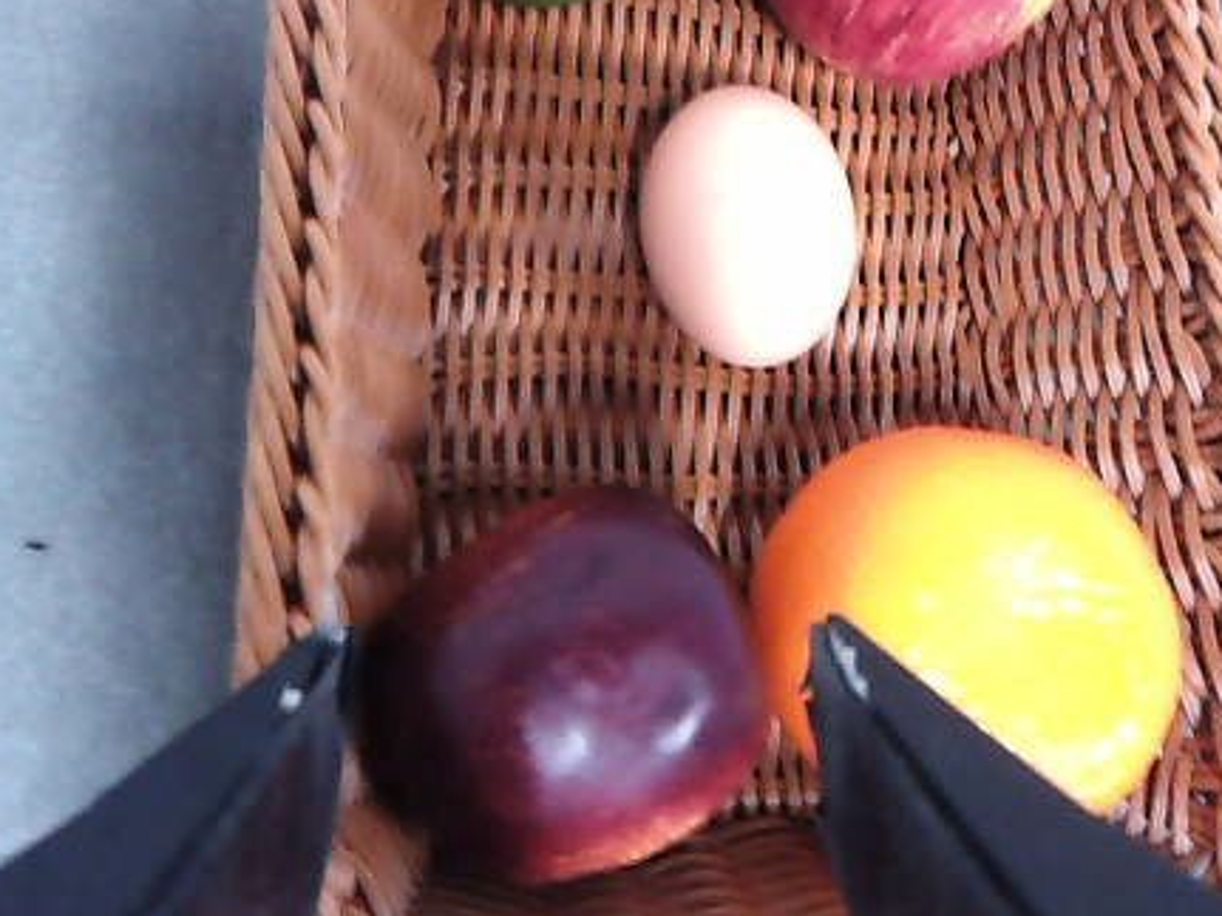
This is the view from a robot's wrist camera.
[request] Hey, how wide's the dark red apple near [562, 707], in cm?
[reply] 6.5 cm.
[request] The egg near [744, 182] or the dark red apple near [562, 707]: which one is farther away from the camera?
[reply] The egg.
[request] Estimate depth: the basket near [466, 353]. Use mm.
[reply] 271 mm.
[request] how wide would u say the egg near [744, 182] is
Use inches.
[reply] 1.7 in.
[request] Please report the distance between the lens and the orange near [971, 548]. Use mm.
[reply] 225 mm.
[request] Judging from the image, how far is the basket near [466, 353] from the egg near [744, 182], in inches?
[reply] 2.7 in.
